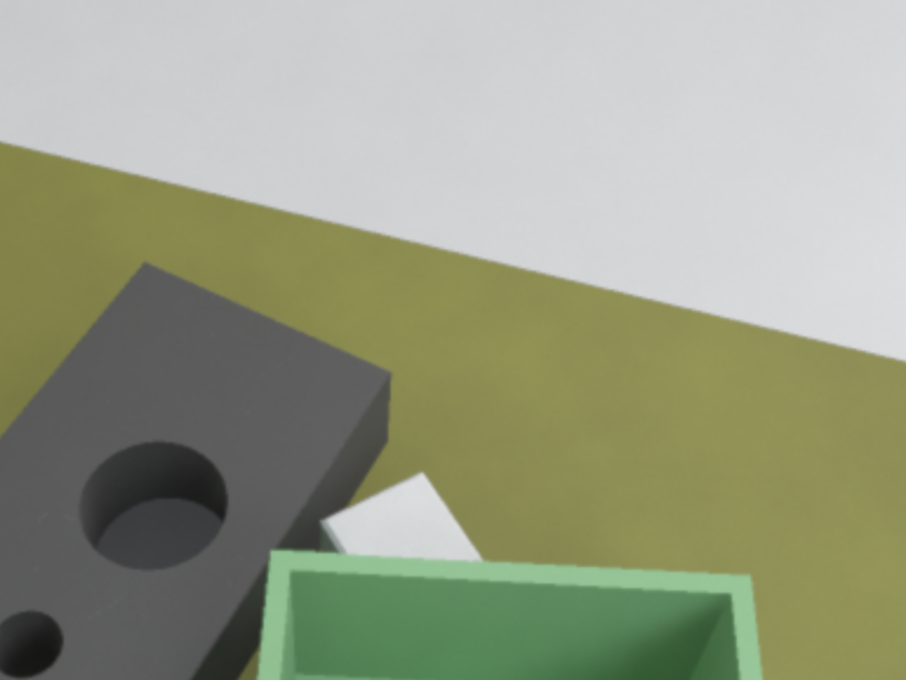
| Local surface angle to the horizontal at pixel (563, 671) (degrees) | 90 deg |
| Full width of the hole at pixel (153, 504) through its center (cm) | 4.1 centimetres |
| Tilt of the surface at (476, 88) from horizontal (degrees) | 0 deg |
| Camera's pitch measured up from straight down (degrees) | 37 deg |
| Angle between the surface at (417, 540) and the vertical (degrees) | 90 deg |
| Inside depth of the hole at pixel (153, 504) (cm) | 3.2 centimetres |
